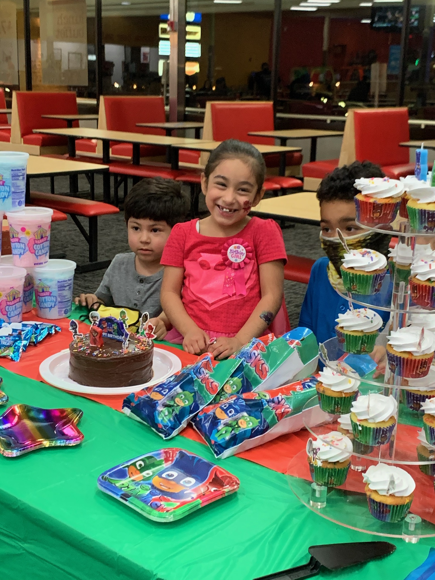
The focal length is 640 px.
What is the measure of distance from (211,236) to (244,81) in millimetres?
7007

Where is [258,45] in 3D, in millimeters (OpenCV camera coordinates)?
(529, -3112, 8203)

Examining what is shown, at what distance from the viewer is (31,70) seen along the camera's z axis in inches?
399

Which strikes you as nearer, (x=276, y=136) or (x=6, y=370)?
(x=6, y=370)

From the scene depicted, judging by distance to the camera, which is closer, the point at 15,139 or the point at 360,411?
the point at 360,411

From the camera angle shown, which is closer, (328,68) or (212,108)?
(212,108)

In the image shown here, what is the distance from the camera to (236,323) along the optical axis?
1963 mm

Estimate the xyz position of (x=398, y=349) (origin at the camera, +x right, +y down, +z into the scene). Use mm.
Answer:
(281, 92, 1003)

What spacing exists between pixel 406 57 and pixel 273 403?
6749 mm

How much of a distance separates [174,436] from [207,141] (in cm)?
475

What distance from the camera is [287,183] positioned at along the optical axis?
537cm

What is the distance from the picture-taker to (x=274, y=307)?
76.2 inches

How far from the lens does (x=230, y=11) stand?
8.46 metres

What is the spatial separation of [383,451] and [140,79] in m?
9.08

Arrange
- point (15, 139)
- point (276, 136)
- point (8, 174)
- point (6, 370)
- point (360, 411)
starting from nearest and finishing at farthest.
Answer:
point (360, 411), point (6, 370), point (8, 174), point (276, 136), point (15, 139)

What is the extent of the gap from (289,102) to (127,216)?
6.38m

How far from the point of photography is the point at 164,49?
29.2 feet

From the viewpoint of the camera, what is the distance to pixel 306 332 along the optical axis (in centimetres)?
147

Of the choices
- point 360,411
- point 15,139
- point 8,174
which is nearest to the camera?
point 360,411

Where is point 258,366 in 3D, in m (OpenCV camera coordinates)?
(0.09, 0.17, 1.39)

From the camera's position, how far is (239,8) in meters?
8.34

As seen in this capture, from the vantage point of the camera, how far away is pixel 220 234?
6.55 ft

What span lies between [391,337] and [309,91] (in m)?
7.45
